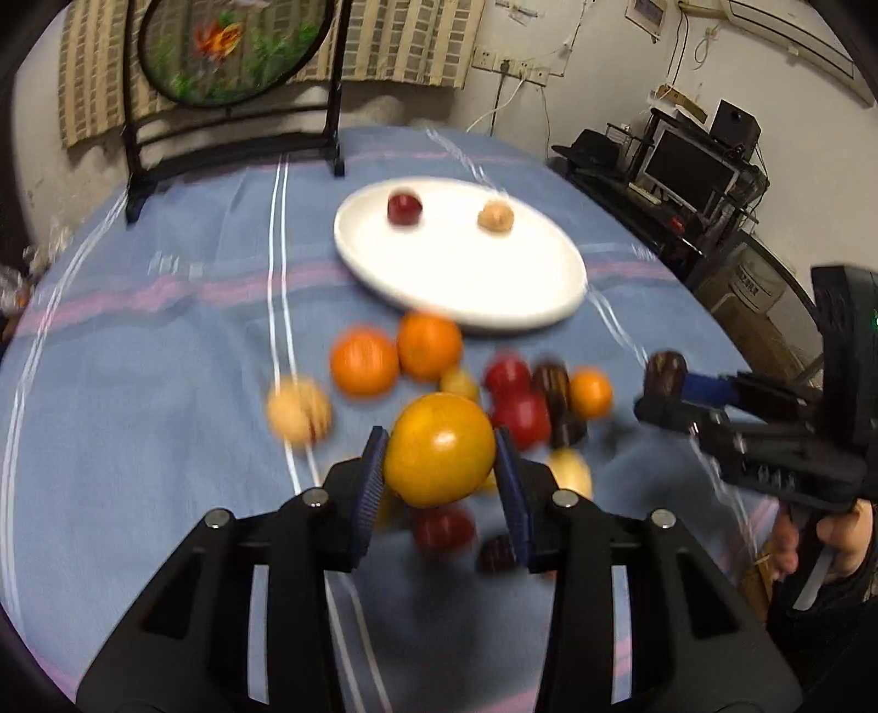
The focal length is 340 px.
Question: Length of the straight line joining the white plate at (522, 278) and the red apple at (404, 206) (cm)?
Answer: 14.5

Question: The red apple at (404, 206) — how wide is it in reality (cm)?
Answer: 3.7

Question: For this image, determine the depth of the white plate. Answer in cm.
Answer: 33.3

